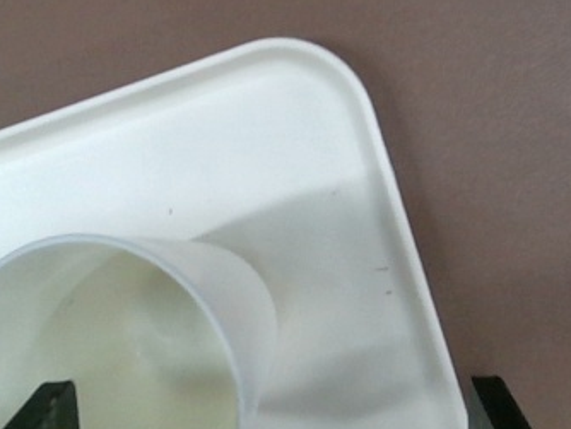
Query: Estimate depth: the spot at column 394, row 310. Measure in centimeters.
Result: approximately 22.4 cm
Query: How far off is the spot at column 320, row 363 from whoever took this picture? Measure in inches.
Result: approximately 9.1 in
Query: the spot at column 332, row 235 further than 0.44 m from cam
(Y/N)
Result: N
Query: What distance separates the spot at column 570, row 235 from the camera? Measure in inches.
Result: approximately 8.4 in
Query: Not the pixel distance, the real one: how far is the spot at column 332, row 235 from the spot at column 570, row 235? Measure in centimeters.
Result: approximately 7.8 cm
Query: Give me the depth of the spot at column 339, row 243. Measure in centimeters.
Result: approximately 22.6 cm
